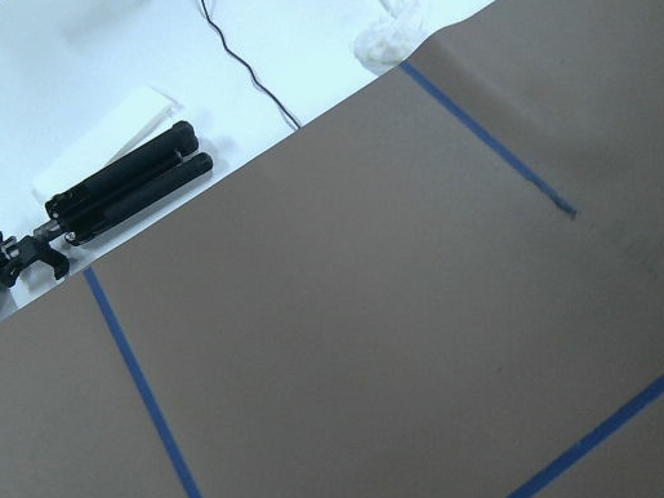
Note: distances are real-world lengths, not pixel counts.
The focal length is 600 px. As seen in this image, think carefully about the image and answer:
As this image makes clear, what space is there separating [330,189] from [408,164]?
8.1 cm

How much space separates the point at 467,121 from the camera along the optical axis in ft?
2.009

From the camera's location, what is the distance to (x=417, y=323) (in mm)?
521

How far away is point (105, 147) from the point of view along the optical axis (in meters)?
0.799

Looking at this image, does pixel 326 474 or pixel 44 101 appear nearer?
pixel 326 474

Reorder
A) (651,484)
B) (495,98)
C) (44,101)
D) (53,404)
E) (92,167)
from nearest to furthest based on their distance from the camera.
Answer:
(651,484) → (53,404) → (495,98) → (92,167) → (44,101)

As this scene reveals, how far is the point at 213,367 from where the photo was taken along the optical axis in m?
0.530

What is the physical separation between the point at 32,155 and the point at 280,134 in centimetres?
35.5

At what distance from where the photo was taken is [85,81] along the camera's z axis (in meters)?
0.875

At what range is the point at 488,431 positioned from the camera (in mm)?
471

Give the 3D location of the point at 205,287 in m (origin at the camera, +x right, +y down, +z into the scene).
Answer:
(-0.121, 0.036, 0.569)

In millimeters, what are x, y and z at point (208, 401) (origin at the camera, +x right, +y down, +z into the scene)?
(-107, 132, 515)

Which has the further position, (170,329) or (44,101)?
(44,101)

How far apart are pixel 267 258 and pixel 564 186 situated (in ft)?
0.931

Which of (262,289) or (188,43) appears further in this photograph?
(188,43)

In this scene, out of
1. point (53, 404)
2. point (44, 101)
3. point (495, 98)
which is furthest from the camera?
point (44, 101)

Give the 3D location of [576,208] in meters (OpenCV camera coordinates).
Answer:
(0.220, -0.037, 0.550)

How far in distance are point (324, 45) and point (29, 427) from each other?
598 millimetres

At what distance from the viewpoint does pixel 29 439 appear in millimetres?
522

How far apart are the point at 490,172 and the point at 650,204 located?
14.0cm

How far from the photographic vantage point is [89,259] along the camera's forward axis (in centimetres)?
72.1

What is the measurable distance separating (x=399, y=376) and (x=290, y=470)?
0.116m

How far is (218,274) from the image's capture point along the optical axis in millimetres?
574
